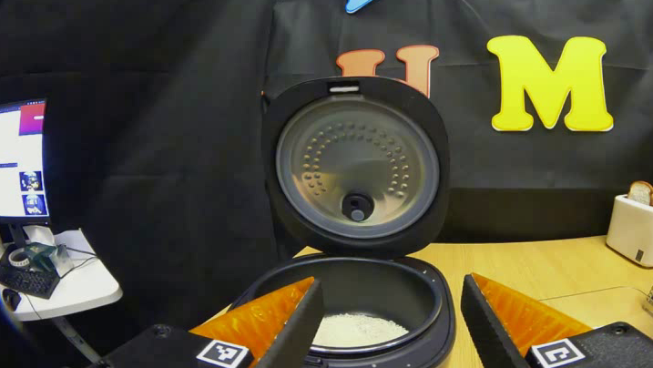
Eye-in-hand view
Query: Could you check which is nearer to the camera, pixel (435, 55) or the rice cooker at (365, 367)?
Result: Pretty sure it's the rice cooker at (365, 367).
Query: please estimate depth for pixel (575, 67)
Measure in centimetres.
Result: 45.2 cm or so.
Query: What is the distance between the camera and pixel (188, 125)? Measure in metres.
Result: Around 0.794 m.
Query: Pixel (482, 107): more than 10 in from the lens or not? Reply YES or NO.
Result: YES
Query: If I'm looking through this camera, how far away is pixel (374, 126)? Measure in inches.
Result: About 11.2 in.
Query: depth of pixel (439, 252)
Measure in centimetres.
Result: Roughly 66.4 cm from the viewpoint.
